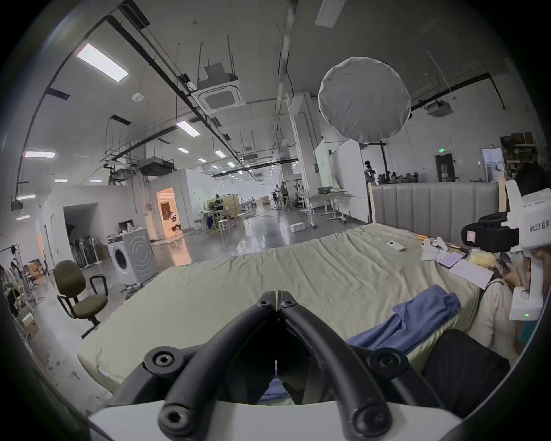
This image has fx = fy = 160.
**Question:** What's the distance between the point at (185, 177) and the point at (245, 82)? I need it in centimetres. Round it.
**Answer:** 453 cm

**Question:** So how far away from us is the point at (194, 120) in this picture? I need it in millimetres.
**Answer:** 3951 mm

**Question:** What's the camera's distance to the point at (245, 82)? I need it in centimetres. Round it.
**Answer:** 416 cm

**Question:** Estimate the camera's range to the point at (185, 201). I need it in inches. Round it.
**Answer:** 249 in

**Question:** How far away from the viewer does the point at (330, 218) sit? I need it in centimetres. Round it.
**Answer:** 431 cm

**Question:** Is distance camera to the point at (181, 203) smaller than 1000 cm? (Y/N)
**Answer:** Y

